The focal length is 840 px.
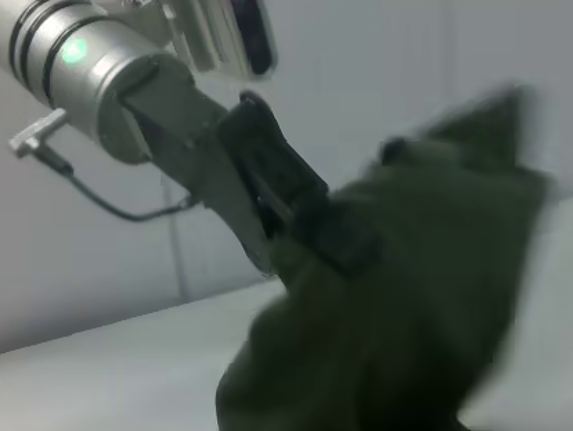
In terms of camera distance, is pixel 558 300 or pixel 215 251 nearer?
pixel 558 300

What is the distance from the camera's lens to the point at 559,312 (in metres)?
0.732

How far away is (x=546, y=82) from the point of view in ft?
3.693

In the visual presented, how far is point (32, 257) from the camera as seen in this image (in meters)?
0.898

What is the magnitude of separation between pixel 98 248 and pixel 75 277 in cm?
4.0

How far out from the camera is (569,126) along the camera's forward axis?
1.158 m

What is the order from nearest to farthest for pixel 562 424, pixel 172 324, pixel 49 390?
pixel 562 424, pixel 49 390, pixel 172 324

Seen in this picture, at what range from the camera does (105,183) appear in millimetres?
914

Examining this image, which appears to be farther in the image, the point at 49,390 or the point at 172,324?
the point at 172,324

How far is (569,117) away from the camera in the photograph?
1.155 m

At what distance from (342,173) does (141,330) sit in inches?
12.56

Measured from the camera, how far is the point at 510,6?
1.077m

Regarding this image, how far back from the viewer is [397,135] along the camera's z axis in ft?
3.449

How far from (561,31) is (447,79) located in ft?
0.596

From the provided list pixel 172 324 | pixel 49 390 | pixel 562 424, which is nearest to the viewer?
pixel 562 424

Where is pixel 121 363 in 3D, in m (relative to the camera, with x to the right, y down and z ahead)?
(-0.155, 0.139, 0.786)

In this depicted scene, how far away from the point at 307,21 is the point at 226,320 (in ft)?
1.169

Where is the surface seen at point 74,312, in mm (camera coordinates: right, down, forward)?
(-234, 107, 927)

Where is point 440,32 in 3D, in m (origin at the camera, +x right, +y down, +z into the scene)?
(0.190, -0.225, 1.045)

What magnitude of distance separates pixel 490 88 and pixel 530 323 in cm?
46.0

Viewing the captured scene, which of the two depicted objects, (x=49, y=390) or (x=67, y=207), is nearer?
(x=49, y=390)

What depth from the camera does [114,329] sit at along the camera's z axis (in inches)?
35.33

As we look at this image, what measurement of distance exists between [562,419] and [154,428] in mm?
297
